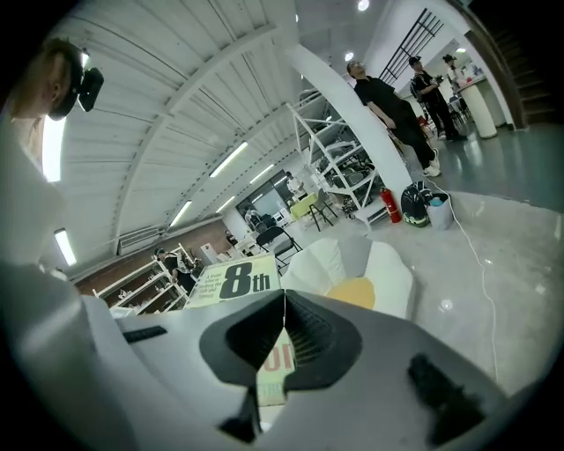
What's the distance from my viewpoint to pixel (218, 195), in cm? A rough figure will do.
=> 543 centimetres
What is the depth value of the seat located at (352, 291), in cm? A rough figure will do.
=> 81 centimetres
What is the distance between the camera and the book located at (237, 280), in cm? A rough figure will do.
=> 24 centimetres
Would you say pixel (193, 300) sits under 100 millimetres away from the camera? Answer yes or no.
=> No
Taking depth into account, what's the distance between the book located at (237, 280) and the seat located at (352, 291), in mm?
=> 876 millimetres
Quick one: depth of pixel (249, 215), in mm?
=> 5147 millimetres
